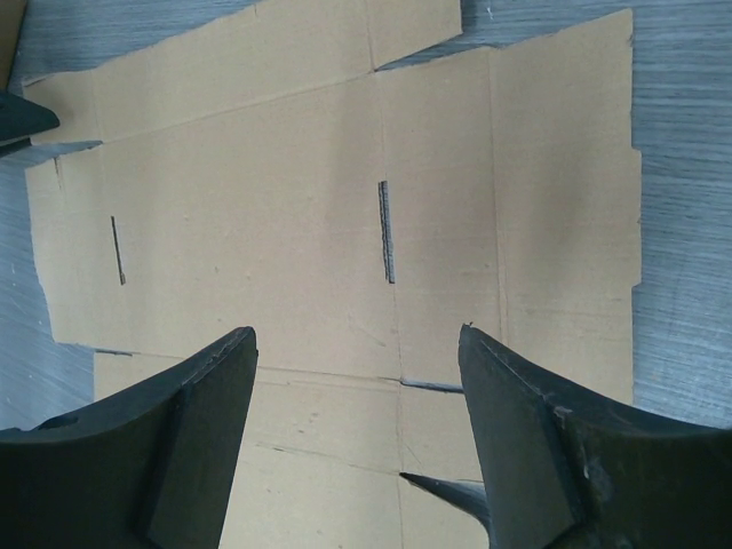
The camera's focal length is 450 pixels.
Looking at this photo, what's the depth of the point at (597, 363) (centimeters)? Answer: 22.2 cm
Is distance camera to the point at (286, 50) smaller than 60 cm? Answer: Yes
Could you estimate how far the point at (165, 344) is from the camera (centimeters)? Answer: 37.2 cm
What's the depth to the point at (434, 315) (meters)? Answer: 0.259 m
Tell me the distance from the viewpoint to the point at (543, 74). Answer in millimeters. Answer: 214 mm
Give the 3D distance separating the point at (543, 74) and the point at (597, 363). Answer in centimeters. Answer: 14.3 cm
